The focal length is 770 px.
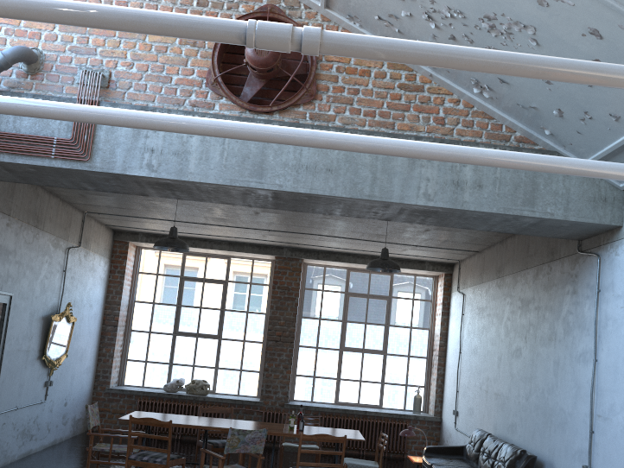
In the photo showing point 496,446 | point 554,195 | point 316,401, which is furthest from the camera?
point 316,401

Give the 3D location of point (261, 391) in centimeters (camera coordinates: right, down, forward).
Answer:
(-99, 309, 1510)

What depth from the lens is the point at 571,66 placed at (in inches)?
106

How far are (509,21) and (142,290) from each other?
11876 mm

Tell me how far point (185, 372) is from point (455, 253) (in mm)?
6140

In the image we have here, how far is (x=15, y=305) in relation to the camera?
1059 cm

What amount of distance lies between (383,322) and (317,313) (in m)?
1.40

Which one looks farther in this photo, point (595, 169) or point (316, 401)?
point (316, 401)

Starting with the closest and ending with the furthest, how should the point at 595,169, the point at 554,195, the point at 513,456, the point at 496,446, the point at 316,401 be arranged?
the point at 595,169 < the point at 554,195 < the point at 513,456 < the point at 496,446 < the point at 316,401

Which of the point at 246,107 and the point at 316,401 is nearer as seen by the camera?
the point at 246,107

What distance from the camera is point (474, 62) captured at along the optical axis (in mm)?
2702

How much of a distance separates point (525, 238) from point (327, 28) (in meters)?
4.54

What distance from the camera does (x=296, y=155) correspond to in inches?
284

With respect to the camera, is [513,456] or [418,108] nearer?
[418,108]

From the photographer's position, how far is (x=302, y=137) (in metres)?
3.96

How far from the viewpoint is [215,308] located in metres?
16.1

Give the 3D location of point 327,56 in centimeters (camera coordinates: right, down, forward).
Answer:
(15, -173, 747)

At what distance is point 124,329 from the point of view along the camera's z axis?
1586cm

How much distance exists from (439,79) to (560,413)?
3955 mm

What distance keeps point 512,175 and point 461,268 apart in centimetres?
756

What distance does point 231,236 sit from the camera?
14.6m

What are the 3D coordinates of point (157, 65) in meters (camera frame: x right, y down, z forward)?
(-1.47, -1.62, 7.43)

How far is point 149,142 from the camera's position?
23.7 ft
